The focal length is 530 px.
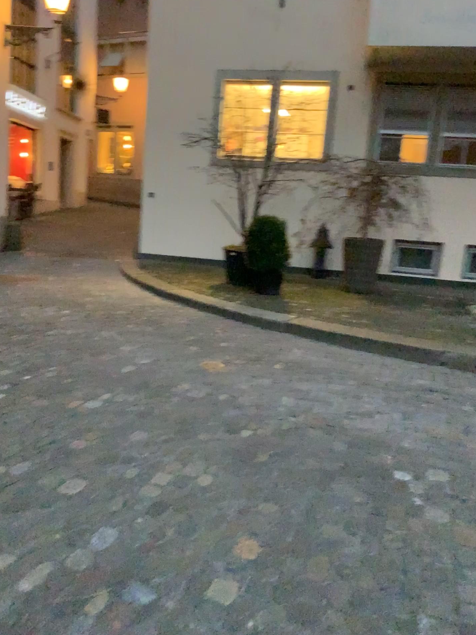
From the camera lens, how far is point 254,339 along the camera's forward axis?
4.94 meters

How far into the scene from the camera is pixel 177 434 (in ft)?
9.36

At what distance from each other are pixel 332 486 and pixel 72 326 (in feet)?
10.4

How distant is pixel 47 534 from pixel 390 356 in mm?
3655

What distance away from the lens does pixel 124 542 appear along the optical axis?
1.95m

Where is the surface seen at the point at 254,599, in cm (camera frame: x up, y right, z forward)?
(-91, 6, 173)

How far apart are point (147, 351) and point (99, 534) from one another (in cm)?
232

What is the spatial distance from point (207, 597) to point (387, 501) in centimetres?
101

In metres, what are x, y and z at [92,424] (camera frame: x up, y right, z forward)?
(-0.58, -0.79, 2.88)

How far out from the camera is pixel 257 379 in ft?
12.5

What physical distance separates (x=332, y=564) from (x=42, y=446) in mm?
1476

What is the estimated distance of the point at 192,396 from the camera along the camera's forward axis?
3.38m

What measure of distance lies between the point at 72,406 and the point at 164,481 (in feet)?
3.18

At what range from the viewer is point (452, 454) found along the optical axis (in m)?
2.89

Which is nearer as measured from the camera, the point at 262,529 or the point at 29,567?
the point at 29,567

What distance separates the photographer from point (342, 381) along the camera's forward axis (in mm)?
3939

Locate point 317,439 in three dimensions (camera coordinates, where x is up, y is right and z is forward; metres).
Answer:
(-0.68, 0.44, 2.95)

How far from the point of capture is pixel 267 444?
9.29ft

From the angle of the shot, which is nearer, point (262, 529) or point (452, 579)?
point (452, 579)

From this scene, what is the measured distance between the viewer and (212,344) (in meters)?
4.63
